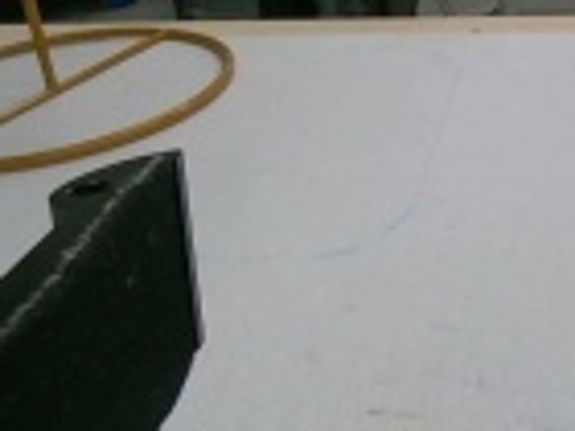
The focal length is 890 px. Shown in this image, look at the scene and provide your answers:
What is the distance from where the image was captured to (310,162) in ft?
1.117

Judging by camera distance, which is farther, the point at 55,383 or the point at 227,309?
the point at 227,309

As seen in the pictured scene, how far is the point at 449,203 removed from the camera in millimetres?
301

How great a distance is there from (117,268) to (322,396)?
152mm

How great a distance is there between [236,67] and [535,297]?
22.4 cm

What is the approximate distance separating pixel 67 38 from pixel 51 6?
8.084ft

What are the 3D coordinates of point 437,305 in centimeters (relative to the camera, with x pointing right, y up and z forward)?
(4.4, -2.6, 25.4)

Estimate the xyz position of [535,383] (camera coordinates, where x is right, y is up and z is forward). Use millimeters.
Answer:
(63, -43, 220)

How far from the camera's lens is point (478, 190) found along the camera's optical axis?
30.5 centimetres

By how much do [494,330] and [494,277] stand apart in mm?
25

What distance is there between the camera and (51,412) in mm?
77

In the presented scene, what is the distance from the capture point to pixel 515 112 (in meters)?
0.352

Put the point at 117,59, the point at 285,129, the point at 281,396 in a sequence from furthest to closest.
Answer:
the point at 117,59 > the point at 285,129 > the point at 281,396

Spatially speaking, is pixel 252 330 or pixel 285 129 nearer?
pixel 252 330

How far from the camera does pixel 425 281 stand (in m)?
0.266

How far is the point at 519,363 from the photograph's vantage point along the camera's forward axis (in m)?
0.228

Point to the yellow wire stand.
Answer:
(43,92)

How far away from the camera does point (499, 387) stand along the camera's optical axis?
0.222m
